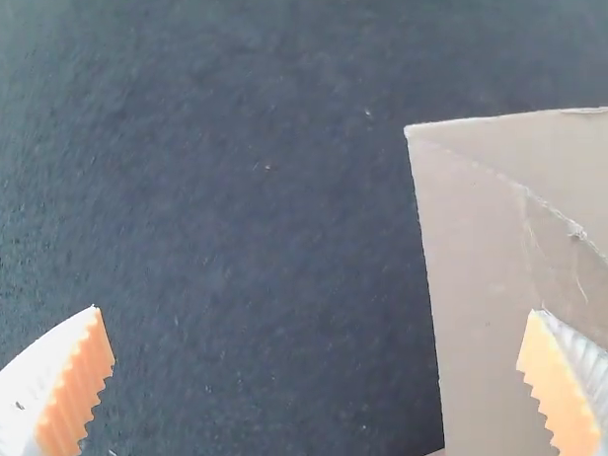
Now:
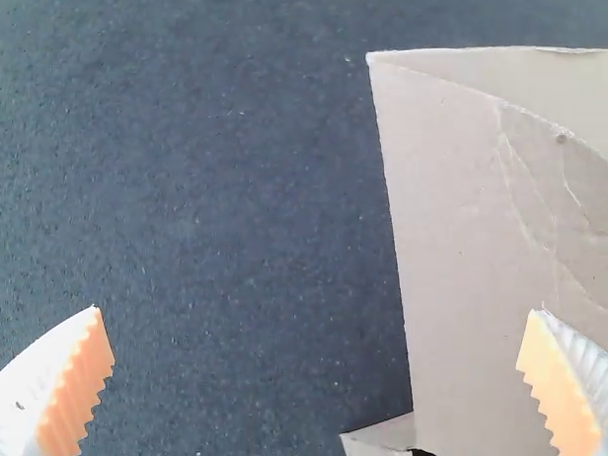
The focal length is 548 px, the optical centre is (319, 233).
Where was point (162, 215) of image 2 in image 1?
[193, 267]
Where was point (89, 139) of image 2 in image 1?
[117, 189]
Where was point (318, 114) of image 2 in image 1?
[342, 167]
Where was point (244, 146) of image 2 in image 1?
[271, 199]
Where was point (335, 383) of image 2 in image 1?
[363, 426]
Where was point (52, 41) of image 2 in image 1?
[74, 87]
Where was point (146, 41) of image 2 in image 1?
[170, 91]
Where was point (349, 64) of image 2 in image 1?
[370, 117]
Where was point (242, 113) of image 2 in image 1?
[267, 166]
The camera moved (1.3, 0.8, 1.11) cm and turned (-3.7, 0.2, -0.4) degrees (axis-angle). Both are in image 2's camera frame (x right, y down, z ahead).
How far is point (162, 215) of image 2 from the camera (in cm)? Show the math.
In image 1: (193, 267)
Lens distortion: too large to triangulate
Estimated depth ≈ 26.3 cm
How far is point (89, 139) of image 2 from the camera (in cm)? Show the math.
In image 1: (117, 189)
Lens distortion: too large to triangulate
Estimated depth ≈ 26.9 cm
